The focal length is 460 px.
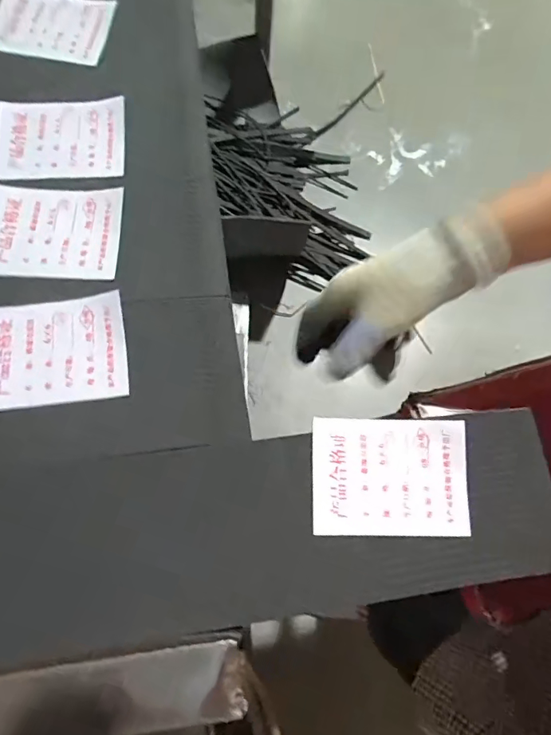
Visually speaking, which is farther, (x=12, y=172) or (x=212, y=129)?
(x=212, y=129)

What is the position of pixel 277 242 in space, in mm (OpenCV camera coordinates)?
(5, -366, 1329)

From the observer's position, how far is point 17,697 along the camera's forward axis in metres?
0.24

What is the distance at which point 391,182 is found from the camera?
154.6cm

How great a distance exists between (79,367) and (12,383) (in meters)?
0.05

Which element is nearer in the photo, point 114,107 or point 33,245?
point 33,245

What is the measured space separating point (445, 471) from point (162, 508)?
23.6 cm

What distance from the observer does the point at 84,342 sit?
0.33m

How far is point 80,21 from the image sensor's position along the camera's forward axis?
0.41 metres

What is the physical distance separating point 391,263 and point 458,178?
4.902ft

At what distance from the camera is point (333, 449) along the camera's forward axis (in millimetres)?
315

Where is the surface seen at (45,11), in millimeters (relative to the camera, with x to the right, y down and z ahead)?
(-211, -328, 410)

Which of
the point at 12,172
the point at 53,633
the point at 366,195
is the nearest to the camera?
the point at 53,633

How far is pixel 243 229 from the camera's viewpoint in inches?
51.38

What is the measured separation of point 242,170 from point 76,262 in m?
1.13

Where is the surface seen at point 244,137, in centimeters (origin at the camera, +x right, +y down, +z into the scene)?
(-9.6, -71.6, 140.6)

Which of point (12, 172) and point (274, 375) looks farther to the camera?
point (274, 375)

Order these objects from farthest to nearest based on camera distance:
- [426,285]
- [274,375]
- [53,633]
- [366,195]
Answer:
[366,195], [274,375], [53,633], [426,285]

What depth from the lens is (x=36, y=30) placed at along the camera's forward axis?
40.4cm

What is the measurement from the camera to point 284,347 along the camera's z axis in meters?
1.34

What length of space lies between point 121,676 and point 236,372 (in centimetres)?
21.1

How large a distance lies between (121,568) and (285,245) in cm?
110.0

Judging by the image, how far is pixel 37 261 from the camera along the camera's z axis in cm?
33.9
